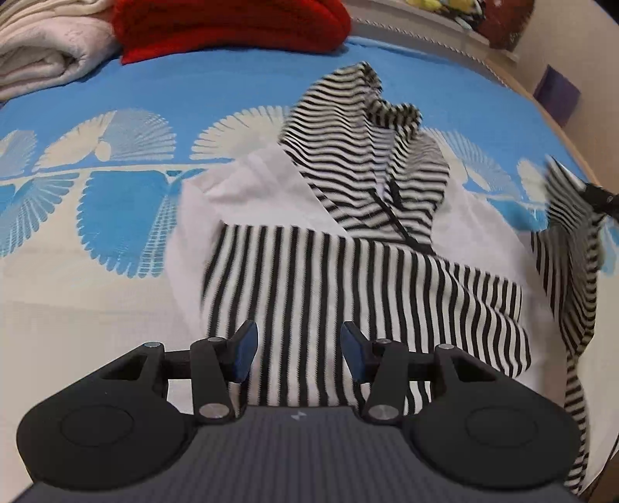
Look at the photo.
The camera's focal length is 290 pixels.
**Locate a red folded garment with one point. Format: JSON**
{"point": [232, 27]}

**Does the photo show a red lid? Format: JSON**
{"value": false}

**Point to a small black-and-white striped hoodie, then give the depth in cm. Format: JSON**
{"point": [348, 279], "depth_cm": 29}

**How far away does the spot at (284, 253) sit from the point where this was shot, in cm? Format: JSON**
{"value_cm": 29}

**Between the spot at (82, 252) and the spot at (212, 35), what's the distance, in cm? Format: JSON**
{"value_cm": 58}

